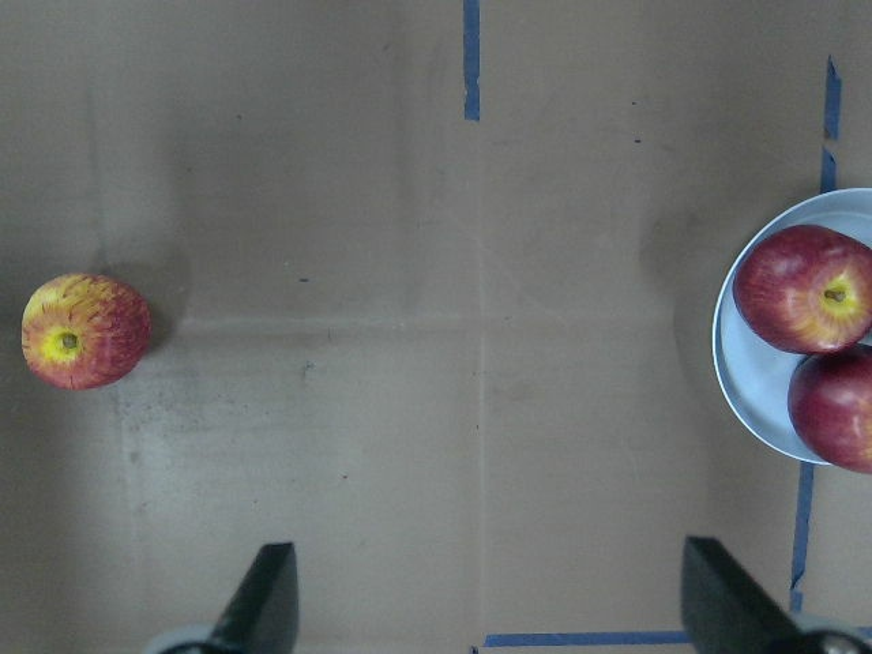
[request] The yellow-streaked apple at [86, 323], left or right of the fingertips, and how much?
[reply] Left by 21.8 cm.
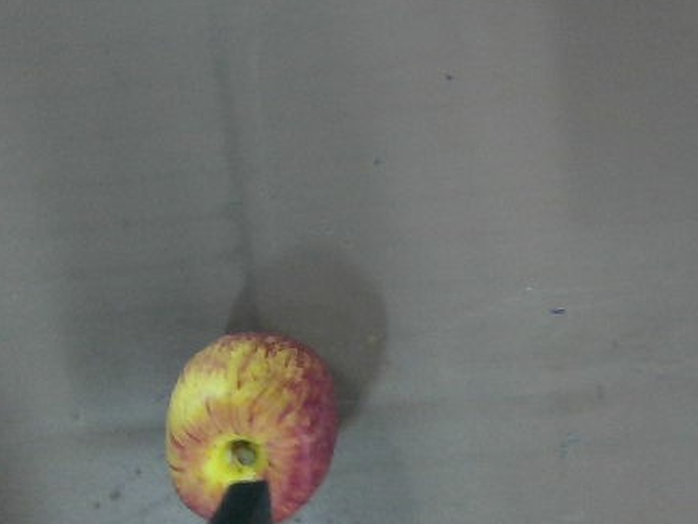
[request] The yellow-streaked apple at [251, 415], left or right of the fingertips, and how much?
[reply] Left by 8.1 cm.
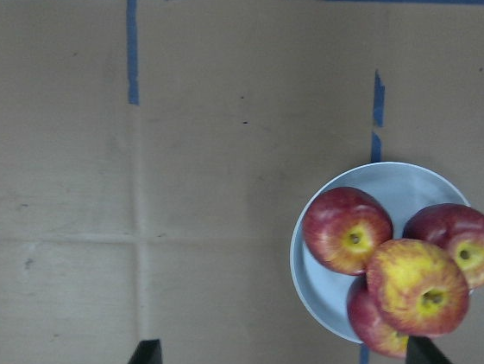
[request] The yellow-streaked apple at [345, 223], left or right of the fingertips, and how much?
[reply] Right by 6.4 cm.
